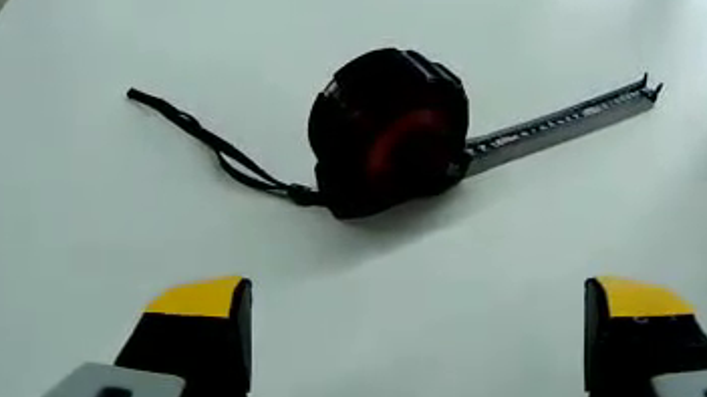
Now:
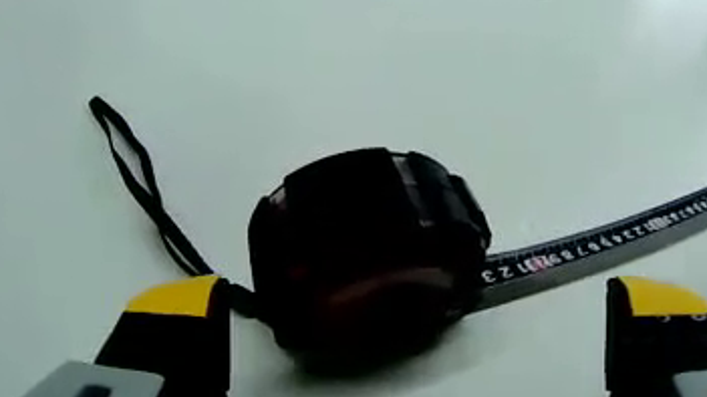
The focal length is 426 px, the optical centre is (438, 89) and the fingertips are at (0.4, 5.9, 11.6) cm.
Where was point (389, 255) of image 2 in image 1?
[409, 108]
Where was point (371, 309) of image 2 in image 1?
[400, 155]
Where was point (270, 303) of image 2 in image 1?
[328, 178]
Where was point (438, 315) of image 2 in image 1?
[444, 167]
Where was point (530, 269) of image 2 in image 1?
[500, 144]
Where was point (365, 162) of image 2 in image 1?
[385, 56]
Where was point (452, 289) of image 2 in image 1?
[451, 139]
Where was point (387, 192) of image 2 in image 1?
[403, 69]
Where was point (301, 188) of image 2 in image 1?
[347, 79]
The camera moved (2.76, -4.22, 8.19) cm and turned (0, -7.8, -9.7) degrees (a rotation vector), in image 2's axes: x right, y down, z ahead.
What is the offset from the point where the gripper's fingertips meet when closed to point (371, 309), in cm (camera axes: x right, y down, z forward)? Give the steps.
Match in image 1: (400, 155)
Lens distortion: too large to triangulate
Estimated depth ≈ 12.7 cm
Right of the camera ≈ -2.2 cm
Down from the camera ≈ 7.3 cm
Offset = (right, down, depth) - fingertips = (-2.2, 7.3, 12.7) - (0.4, 5.9, 11.6) = (-2.6, 1.4, 1.1) cm
Between the fingers? maybe
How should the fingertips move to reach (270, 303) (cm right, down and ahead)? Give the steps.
Match in image 1: (328, 178)
Lens distortion: too large to triangulate
Estimated depth ≈ 12.8 cm
Right of the camera ≈ -5.9 cm
Down from the camera ≈ 7.5 cm
Offset = (right, down, depth) - fingertips = (-5.9, 7.5, 12.8) - (0.4, 5.9, 11.6) = (-6.3, 1.6, 1.2) cm
Between the fingers? no
